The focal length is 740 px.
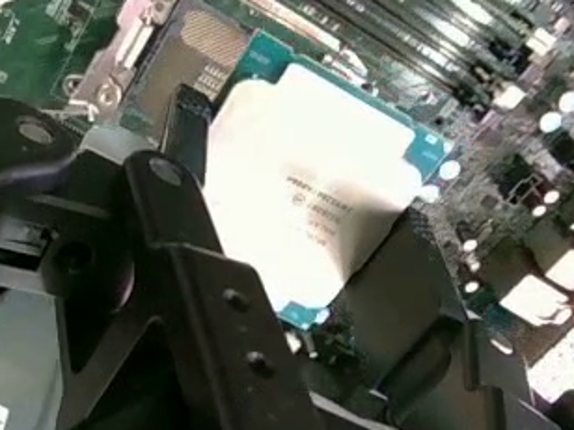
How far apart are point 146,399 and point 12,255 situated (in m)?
0.04

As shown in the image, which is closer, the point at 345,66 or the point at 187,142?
the point at 187,142

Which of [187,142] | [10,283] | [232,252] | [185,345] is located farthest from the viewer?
[232,252]

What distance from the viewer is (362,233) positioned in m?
0.15

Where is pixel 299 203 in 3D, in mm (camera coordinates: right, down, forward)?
(2, -2, 150)

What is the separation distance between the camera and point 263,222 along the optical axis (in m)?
0.15

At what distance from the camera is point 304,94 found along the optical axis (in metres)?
0.14

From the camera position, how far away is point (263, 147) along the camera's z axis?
143 millimetres

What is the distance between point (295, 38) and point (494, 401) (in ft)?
0.63

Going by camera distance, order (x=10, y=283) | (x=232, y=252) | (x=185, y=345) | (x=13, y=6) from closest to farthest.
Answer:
(x=185, y=345) → (x=10, y=283) → (x=232, y=252) → (x=13, y=6)

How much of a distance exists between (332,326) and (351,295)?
0.604 feet

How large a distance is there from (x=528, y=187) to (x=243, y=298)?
235mm

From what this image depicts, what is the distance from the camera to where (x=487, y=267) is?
0.32 meters

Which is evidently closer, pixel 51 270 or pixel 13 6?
pixel 51 270

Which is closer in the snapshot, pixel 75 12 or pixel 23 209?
pixel 23 209

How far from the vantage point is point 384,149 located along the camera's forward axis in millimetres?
147

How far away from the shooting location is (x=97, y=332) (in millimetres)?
106

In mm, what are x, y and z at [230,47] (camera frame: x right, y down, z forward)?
(-21, -61, 271)

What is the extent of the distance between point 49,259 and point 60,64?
184mm

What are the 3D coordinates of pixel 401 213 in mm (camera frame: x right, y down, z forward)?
(23, 0, 153)

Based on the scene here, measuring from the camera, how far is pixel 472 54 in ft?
0.91

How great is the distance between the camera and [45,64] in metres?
0.27

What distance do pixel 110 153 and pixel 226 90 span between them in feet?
0.09
